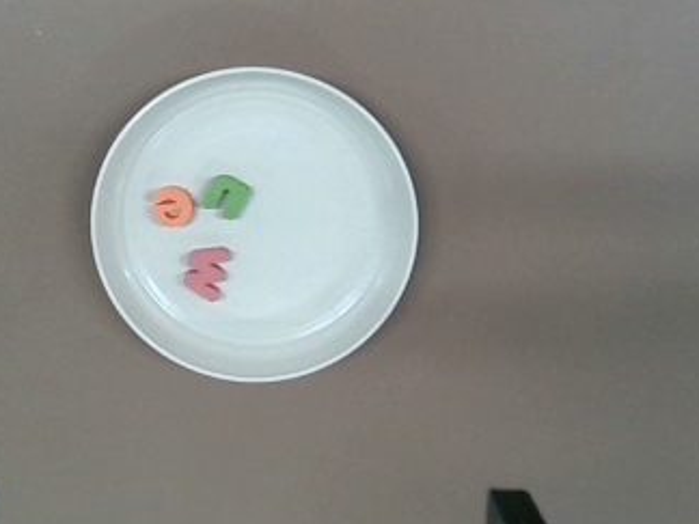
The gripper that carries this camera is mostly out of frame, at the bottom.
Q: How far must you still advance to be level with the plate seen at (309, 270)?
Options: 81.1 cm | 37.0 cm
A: 37.0 cm
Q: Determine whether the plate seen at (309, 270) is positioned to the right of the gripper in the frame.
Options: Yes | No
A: Yes
